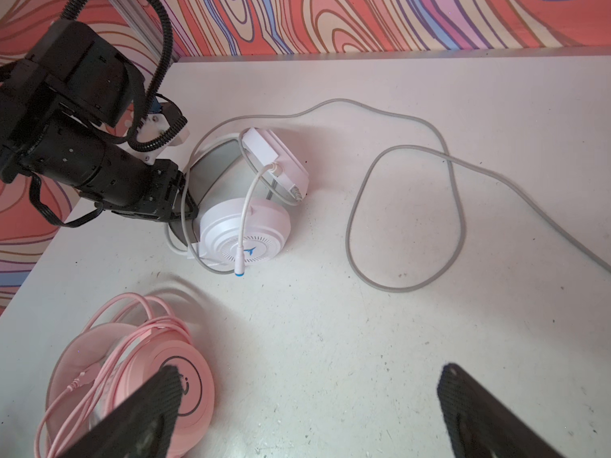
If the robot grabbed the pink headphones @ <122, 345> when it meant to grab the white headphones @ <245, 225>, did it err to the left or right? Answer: left
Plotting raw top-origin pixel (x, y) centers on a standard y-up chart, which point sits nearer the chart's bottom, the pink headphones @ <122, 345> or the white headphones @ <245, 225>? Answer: the white headphones
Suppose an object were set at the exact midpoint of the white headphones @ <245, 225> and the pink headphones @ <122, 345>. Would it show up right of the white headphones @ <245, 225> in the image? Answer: no
